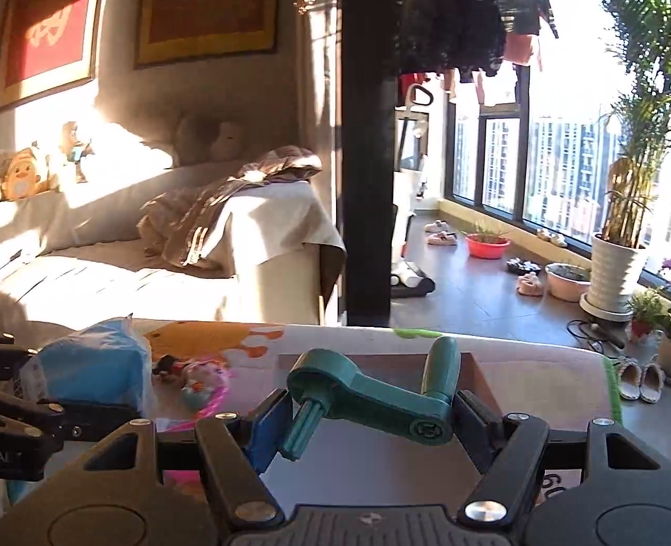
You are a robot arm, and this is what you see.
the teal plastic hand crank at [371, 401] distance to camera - 12 centimetres
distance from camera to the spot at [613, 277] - 155 centimetres
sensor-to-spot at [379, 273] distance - 169 centimetres
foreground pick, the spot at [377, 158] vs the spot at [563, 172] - the spot at [377, 158]
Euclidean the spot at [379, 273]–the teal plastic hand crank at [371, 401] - 158 centimetres
